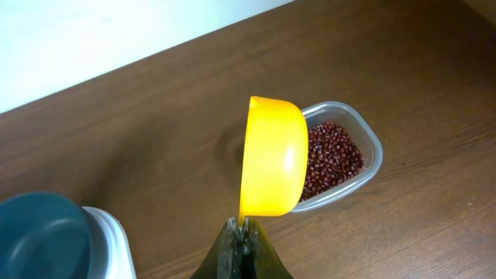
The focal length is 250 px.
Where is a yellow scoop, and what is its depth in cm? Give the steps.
Location: (276, 140)
Opposite edges: (244, 159), (306, 165)
Apparent size = √((306 - 244)² + (165 - 159)²) = 62 px
True size ≈ 2.5 cm
Distance = focal length · true size / apparent size = 250 · 2.5 / 62 = 10.1 cm
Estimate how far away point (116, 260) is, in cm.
32.4
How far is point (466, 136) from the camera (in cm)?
38.4
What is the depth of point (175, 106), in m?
0.454
